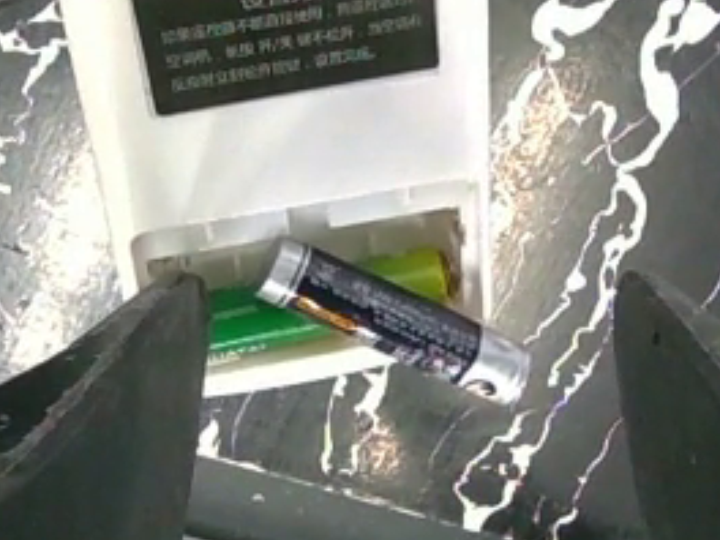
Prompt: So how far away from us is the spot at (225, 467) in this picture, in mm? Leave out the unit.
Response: 373

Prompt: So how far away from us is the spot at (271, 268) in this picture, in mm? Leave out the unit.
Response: 149

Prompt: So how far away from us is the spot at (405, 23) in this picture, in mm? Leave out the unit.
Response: 134

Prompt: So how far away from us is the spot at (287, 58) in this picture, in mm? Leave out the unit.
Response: 134

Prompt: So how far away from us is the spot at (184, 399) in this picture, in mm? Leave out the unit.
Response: 137

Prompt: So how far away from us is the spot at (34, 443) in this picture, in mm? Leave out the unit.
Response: 92

